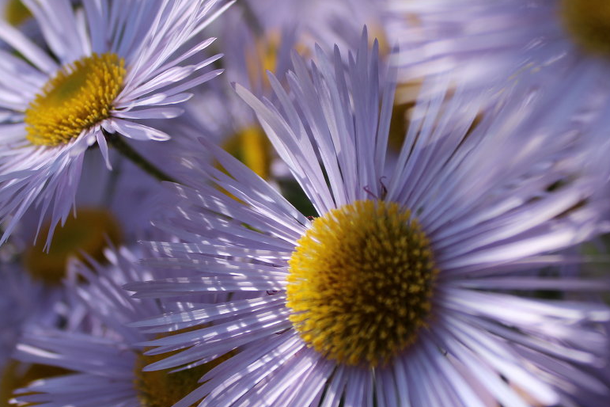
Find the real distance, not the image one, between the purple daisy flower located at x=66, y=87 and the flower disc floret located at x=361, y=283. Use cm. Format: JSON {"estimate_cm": 3.6}
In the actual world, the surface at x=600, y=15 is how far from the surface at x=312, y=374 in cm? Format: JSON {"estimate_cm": 4.1}
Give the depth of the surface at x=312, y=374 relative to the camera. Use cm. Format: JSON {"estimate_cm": 10.3}
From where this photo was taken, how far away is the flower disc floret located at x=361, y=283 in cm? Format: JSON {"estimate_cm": 10.3}
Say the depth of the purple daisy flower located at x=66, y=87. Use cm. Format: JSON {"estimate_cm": 11.4}
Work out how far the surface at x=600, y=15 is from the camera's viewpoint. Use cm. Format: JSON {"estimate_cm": 10.3}
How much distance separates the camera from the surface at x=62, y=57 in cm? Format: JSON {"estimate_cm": 12.2}
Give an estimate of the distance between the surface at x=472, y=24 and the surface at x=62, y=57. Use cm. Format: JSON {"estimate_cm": 4.5}
